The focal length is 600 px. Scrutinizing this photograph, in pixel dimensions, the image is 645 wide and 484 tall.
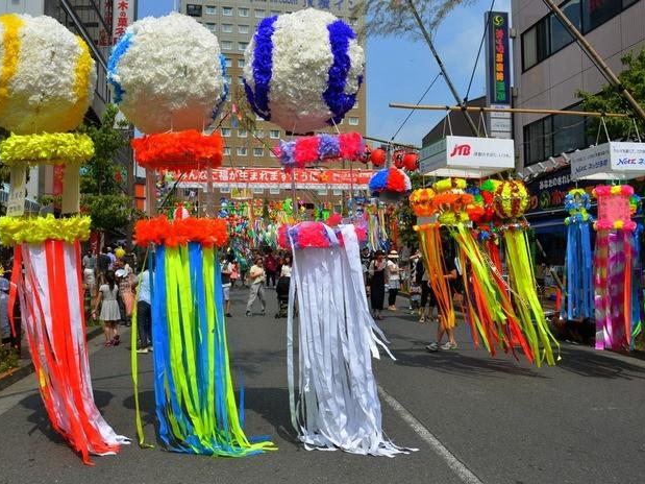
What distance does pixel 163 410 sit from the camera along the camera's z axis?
4.54 m

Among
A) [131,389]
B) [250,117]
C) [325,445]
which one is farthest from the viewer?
[250,117]

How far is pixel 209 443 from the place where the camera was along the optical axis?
4.43 m

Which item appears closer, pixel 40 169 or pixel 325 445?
pixel 325 445

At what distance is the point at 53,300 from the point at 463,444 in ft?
10.9

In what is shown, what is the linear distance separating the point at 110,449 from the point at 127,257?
9.13 m

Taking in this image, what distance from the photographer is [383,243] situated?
67.1 ft

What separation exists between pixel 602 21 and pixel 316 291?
1618cm

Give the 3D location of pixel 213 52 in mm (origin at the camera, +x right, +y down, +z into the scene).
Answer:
(-861, -1490, 4765)

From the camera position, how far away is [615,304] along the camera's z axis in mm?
7686

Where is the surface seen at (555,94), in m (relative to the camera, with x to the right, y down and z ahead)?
(7.41, -4.68, 19.11)

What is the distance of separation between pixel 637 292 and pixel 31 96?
722 centimetres

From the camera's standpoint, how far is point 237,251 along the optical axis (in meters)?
35.6

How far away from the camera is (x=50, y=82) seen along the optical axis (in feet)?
15.4

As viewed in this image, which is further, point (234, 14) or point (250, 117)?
point (234, 14)

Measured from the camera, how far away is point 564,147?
18.6m

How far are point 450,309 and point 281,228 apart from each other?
4203 mm

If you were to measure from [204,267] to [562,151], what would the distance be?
16826 mm

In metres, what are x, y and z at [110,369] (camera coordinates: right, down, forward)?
(-2.82, 1.70, 8.08)

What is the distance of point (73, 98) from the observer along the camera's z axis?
4883mm

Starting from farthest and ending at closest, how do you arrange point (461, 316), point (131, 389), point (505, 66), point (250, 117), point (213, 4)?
1. point (213, 4)
2. point (505, 66)
3. point (461, 316)
4. point (250, 117)
5. point (131, 389)

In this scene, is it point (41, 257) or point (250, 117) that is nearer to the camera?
point (41, 257)

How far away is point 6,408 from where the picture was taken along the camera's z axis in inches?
238
